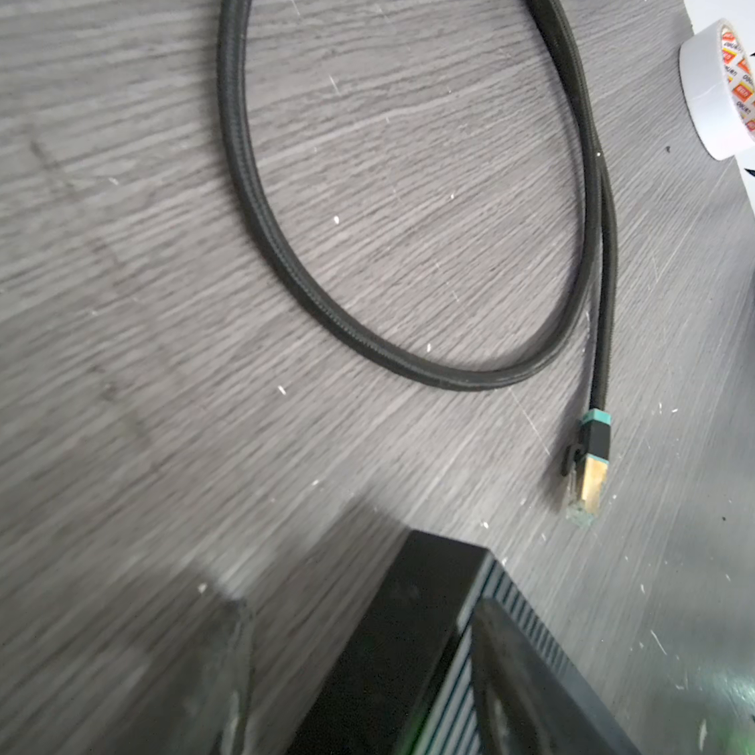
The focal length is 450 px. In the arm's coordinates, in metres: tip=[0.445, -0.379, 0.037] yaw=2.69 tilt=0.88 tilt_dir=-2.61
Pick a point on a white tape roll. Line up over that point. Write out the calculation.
White tape roll: at (719, 86)
Going straight down, the gripper lands at: (310, 612)
Offset right in the picture ≈ 0.307 m
Offset up in the picture ≈ 0.286 m
Picture right, in the arm's axes = (cos(yaw), sin(yaw)) = (cos(2.69), sin(2.69)) = (-0.900, 0.436)
Picture up, in the arm's axes = (-sin(yaw), cos(yaw)) = (-0.436, -0.900)
Move = offset right · picture right + offset up · picture up = 0.307 · (-0.900, 0.436) + 0.286 · (-0.436, -0.900) = (-0.401, -0.124) m
Goal = tip + move = (0.445, -0.379) + (-0.401, -0.124) = (0.044, -0.503) m
Length of the move = √((-0.401)² + (-0.124)²) = 0.420 m
Already lined up (within 0.02 m)? 0.420 ≥ 0.02, so no
